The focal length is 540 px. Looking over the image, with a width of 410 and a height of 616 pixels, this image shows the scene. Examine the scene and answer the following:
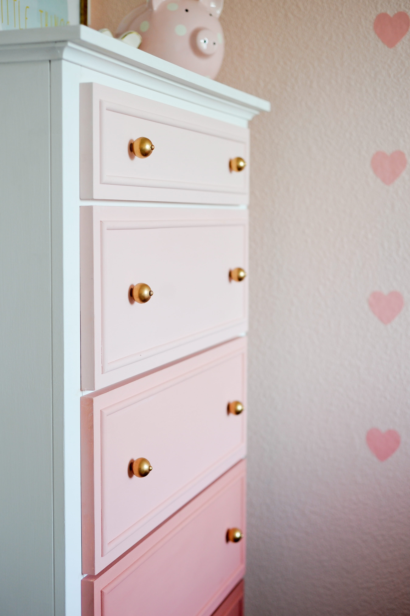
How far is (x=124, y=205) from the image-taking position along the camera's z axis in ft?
2.55

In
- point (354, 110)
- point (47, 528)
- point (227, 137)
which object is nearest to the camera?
point (47, 528)

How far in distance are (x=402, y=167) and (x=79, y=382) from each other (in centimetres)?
88

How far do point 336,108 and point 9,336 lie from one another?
92 cm

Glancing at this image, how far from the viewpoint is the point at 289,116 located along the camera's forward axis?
129 centimetres

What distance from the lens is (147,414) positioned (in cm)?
84

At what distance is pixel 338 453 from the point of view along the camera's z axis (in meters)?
1.34

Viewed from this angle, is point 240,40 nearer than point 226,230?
No

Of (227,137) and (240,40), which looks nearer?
(227,137)

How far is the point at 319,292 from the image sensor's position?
1.32 metres

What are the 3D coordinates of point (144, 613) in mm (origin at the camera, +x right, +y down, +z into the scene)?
(-96, 483, 856)

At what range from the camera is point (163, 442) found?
893mm

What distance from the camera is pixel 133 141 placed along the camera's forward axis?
777 mm

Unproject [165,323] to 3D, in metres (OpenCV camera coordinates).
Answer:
(-0.06, 0.02, 0.88)

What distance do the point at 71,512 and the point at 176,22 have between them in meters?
0.81

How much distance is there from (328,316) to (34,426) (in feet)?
2.65

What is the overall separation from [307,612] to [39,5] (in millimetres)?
1544

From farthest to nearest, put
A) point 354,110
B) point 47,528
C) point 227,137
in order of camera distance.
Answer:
point 354,110, point 227,137, point 47,528

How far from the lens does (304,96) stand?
127cm

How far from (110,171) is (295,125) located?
0.70 m

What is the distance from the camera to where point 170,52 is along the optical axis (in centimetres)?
95

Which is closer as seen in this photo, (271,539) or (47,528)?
(47,528)

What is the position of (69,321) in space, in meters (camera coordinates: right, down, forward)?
(-0.18, 0.02, 0.71)
